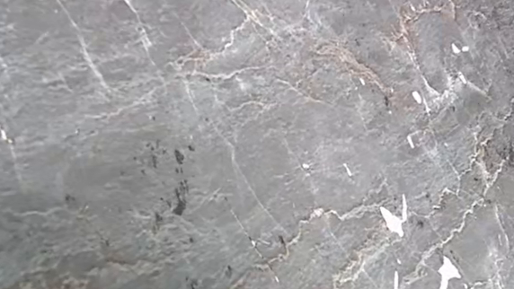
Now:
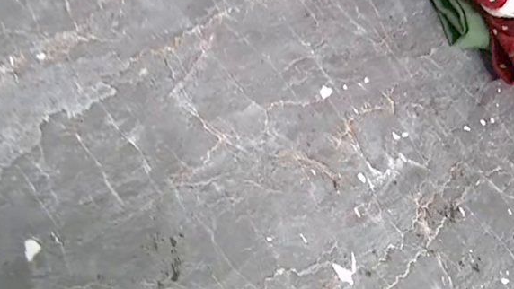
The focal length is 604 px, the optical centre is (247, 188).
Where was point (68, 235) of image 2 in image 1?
[22, 130]
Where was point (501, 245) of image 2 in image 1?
out of view
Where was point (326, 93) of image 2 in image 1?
out of view
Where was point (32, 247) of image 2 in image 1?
out of view
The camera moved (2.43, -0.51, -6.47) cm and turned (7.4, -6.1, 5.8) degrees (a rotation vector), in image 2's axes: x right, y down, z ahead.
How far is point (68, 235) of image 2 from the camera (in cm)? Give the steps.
Match in image 1: (22, 130)
Lens distortion: small
With the camera's turn undone = (22, 130) rotated by (-7.4, 6.1, -5.8) degrees = (92, 228)
Parallax in x = 92 - 68 = 24 px
Pixels from centre = 92 - 247 = -155 px
Depth = (focal length × move right - pixels from centre × move ahead) / parallax = (604 × 2.43 - (-155) × (-6.47)) / 24 = (1467.72 - 1002.85) / 24 = 464.87 / 24 = 19.4 cm
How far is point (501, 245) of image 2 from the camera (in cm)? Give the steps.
Match in image 1: out of view, so can't triangulate
Depth ≈ 27.1 cm
